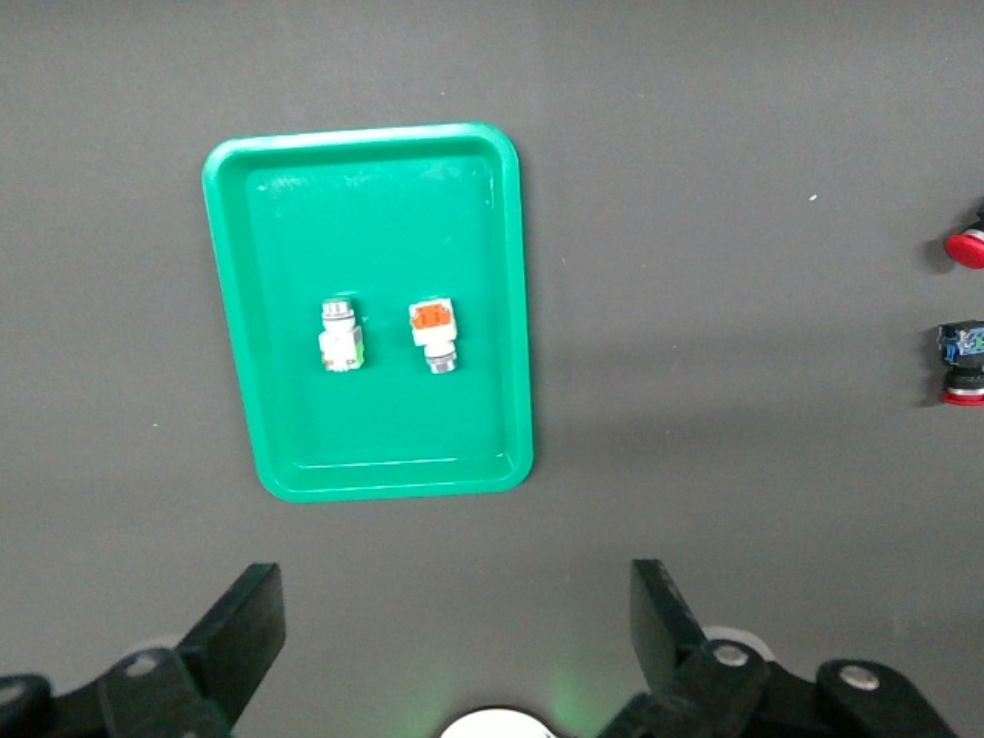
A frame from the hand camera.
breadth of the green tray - 262mm
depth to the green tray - 526mm
